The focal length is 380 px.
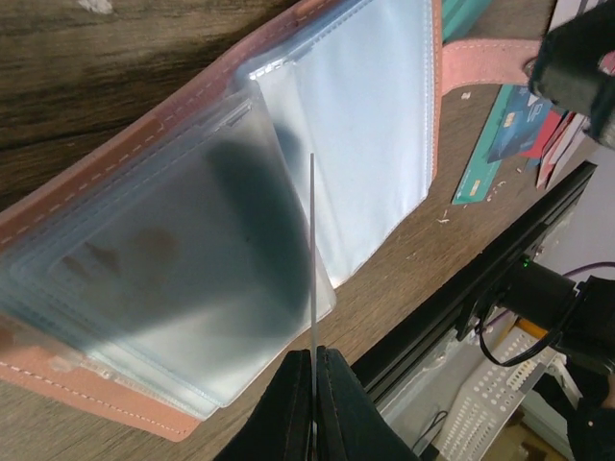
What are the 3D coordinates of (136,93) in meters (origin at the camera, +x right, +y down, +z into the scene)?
(-0.035, -0.028, 0.076)

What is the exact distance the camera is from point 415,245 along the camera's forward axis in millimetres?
219

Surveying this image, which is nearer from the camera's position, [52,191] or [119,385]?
[52,191]

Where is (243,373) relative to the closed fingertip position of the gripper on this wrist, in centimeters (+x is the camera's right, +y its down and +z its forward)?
(-2.4, 1.4, 3.7)

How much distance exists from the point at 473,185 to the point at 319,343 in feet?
0.459

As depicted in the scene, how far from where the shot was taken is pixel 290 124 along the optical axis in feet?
0.312

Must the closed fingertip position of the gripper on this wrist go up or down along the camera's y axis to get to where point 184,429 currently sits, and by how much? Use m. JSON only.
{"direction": "down", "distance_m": 0.036}

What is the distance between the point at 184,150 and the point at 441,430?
33.13 inches

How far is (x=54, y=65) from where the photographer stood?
0.064 m

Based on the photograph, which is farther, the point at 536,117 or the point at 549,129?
the point at 549,129

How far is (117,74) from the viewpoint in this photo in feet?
0.234

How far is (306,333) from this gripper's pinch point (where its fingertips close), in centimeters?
7.7

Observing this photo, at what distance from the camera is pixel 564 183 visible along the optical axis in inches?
20.61

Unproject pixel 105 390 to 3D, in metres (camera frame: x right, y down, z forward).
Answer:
(-0.054, 0.041, 0.097)

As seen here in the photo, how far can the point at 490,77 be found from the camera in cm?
15.7

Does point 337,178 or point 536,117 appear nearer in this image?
point 337,178

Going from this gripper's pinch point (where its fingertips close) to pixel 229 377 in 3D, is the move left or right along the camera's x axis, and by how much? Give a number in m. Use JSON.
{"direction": "left", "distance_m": 0.028}

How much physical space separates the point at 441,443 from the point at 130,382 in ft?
2.753

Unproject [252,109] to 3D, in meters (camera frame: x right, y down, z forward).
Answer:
(-0.013, -0.027, 0.082)

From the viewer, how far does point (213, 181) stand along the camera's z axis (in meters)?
0.084

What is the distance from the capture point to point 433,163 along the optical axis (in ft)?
0.549

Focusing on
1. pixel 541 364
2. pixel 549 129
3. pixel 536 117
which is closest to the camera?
pixel 536 117

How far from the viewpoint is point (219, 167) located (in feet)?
0.273

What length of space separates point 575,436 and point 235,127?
1600mm

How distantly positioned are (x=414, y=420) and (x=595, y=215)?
0.455 metres

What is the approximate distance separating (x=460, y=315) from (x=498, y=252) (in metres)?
0.080

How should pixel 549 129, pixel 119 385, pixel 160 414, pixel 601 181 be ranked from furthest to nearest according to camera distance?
pixel 601 181 > pixel 549 129 > pixel 160 414 > pixel 119 385
